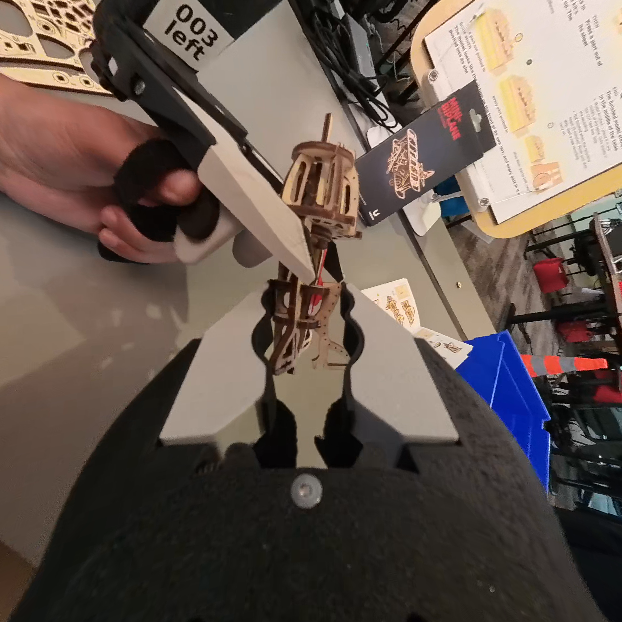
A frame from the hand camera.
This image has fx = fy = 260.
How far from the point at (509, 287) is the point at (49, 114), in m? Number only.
3.58
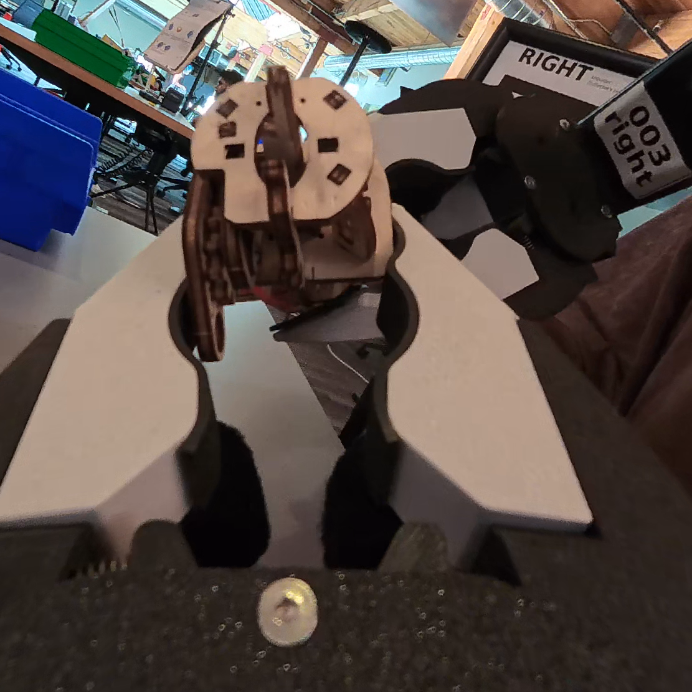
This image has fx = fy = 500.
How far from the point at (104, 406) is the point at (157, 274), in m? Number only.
0.04
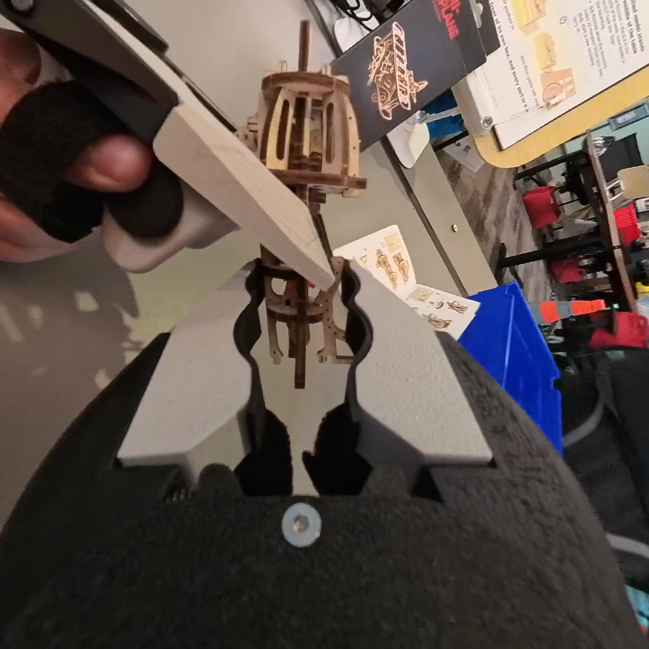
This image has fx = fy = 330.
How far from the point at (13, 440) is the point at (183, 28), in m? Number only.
0.32
